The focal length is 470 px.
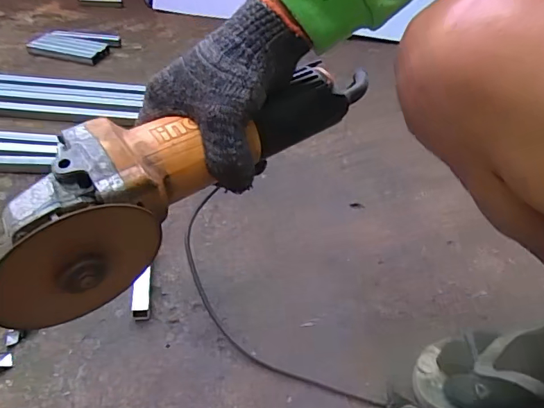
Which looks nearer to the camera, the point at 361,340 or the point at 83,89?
the point at 361,340

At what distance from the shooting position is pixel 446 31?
0.260 m

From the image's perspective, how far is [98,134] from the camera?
290mm

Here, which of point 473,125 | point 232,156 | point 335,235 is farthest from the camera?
point 335,235

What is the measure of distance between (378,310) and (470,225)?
247 mm

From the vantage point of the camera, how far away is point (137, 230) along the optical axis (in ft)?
0.908

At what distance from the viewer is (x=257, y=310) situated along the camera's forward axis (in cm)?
60.0

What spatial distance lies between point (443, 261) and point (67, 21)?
3.687ft

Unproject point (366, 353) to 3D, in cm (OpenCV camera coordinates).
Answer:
(11.6, 18.4, 57.3)

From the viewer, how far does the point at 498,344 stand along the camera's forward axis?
20.92 inches

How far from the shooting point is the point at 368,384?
21.23 inches

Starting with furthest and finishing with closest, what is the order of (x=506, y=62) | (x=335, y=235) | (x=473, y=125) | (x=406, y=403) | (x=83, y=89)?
1. (x=83, y=89)
2. (x=335, y=235)
3. (x=406, y=403)
4. (x=473, y=125)
5. (x=506, y=62)

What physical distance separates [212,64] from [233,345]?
14.40 inches

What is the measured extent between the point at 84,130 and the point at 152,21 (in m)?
1.079

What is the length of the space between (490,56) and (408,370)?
41.7 cm

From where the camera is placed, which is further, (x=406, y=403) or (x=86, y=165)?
(x=406, y=403)

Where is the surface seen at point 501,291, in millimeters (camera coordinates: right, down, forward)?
(324, 124, 658)

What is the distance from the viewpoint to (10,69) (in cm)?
98.6

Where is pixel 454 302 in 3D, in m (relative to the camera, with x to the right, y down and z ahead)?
(0.250, 0.135, 0.639)

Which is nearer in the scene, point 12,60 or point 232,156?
point 232,156

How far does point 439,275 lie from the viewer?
0.674 meters

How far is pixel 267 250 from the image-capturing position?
688mm

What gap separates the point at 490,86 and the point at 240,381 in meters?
0.413
